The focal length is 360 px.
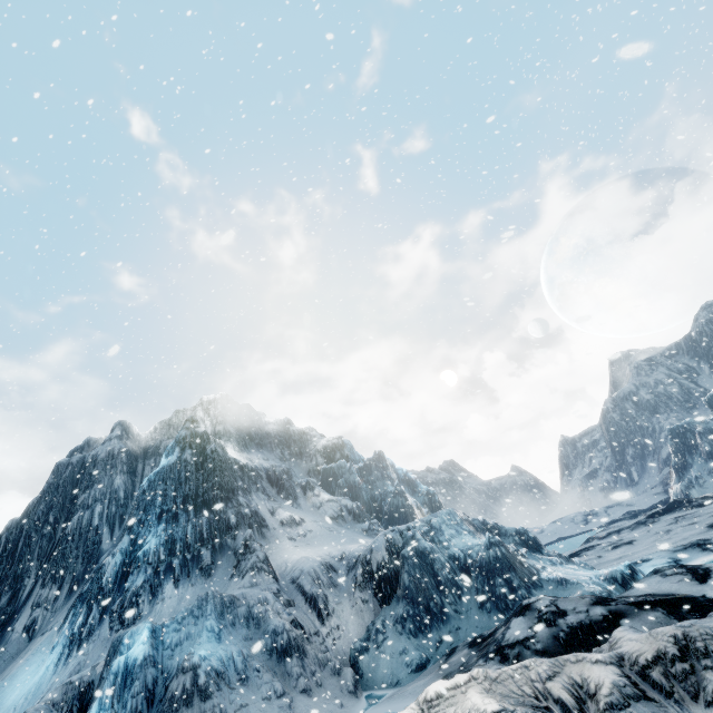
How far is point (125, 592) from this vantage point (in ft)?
66.1

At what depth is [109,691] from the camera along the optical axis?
11.4 metres

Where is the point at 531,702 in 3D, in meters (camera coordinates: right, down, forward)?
(2.38, 4.70, 4.84)

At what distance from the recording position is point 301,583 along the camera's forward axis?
57.5 feet

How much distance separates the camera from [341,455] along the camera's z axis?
134 feet

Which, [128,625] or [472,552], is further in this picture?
[128,625]

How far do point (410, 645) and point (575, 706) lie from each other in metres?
11.5

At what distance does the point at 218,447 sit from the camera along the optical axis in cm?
3209

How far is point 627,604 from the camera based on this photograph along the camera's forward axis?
10.0 meters

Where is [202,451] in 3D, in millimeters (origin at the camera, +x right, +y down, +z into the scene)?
(-12565, 7757, 29031)

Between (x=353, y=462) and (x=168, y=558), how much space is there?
20975 mm

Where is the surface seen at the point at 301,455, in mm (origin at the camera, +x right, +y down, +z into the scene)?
(-6719, 12013, 43438)

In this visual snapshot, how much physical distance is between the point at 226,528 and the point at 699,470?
1800 inches

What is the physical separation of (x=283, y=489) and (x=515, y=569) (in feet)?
73.1

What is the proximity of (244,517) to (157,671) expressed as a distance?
43.8 ft

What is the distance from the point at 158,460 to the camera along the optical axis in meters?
37.2

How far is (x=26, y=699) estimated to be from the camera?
17.9m

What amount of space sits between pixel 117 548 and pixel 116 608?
4.52 metres

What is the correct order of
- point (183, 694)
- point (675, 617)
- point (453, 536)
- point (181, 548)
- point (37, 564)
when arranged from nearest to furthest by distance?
point (675, 617), point (183, 694), point (453, 536), point (181, 548), point (37, 564)

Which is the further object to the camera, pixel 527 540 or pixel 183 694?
pixel 527 540

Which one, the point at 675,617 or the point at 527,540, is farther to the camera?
the point at 527,540

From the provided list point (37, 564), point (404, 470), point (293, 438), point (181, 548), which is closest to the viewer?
point (181, 548)

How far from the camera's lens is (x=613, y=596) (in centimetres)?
1298
